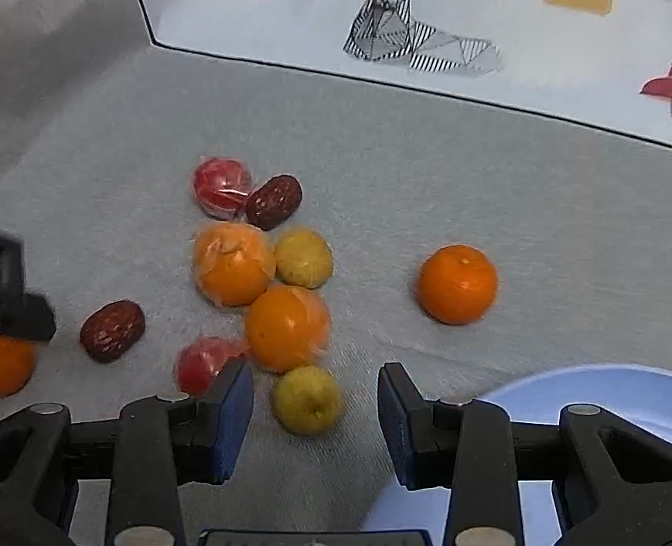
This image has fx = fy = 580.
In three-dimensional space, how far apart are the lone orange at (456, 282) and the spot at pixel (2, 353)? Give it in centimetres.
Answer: 20.1
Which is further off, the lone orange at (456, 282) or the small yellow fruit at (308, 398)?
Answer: lone orange
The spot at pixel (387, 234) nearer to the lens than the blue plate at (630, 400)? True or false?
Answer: false
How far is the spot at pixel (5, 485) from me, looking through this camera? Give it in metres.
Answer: 0.064
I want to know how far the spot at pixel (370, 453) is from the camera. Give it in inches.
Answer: 8.6
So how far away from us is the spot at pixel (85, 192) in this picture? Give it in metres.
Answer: 0.323
